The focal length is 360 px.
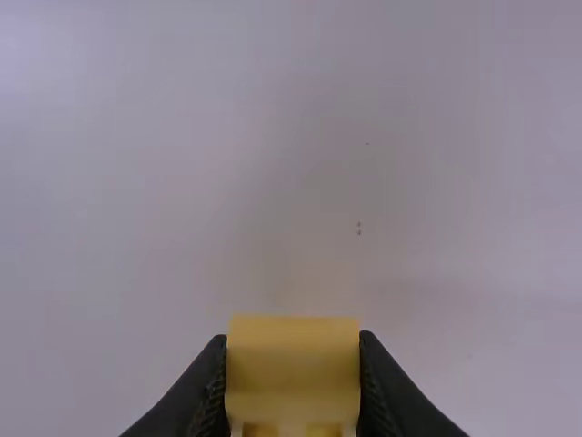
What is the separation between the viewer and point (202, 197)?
131 millimetres

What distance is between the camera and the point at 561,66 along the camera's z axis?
112 millimetres

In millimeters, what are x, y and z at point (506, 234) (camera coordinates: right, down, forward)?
(78, 4, 129)

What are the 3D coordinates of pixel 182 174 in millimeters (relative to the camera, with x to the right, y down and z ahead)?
(-40, -17, 129)

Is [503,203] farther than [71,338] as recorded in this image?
No

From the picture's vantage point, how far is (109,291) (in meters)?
0.144

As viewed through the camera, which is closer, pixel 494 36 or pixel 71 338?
pixel 494 36

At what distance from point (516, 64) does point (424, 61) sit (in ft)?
0.096

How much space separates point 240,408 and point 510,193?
112 millimetres

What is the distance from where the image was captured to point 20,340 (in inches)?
6.07

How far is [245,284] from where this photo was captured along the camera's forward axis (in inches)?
5.52

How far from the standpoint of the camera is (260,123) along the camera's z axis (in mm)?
122

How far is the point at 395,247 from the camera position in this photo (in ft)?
0.435

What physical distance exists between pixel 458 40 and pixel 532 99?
3.1cm

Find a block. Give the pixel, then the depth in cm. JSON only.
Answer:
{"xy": [293, 369], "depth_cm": 8.4}

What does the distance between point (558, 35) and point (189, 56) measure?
4.59 inches

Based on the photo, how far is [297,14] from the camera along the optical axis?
4.39 inches
